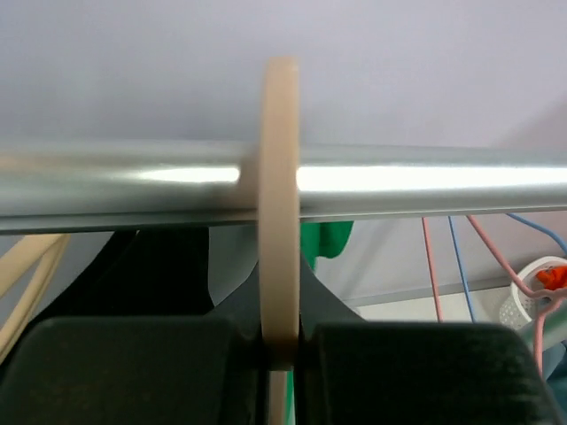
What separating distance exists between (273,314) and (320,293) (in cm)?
3.0

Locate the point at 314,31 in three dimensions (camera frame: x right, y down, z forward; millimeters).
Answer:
(22, -145, 271)

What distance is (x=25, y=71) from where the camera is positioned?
0.242 meters

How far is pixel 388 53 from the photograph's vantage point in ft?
0.988

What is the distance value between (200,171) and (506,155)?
0.278 ft

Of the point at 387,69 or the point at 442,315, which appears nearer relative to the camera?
the point at 387,69

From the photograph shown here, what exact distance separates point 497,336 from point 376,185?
0.184ft

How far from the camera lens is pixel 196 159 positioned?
0.077 m

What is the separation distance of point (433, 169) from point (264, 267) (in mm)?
54

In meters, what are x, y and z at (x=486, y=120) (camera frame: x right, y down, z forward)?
(0.230, -0.108, 0.394)

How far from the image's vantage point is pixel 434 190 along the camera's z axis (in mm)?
90

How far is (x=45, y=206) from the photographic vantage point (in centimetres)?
7.0

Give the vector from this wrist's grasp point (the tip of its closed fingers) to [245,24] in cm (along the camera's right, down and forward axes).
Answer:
(-2.8, -15.9, 10.6)

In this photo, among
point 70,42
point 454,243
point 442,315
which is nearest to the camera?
point 70,42

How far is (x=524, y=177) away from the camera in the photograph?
0.317 feet

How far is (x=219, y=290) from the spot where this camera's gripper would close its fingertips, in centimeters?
39.2

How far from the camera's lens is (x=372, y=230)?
1.656 feet

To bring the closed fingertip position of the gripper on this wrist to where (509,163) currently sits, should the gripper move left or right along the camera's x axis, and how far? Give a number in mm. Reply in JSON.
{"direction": "right", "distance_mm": 65}

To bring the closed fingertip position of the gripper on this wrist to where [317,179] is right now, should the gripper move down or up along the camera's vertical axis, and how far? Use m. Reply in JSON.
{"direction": "up", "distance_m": 0.026}

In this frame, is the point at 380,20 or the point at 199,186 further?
the point at 380,20

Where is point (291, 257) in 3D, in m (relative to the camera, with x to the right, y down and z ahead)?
(0.001, 0.008, 0.066)

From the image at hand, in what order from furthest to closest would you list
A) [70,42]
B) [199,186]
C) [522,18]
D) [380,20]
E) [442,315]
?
[442,315] → [522,18] → [380,20] → [70,42] → [199,186]

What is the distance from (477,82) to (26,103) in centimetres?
40.5

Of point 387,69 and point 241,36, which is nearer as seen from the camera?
point 241,36

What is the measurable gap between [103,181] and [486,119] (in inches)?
16.88

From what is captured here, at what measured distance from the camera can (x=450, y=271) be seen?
68.5 centimetres

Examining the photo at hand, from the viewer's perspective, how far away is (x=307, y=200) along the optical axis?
8.3 centimetres
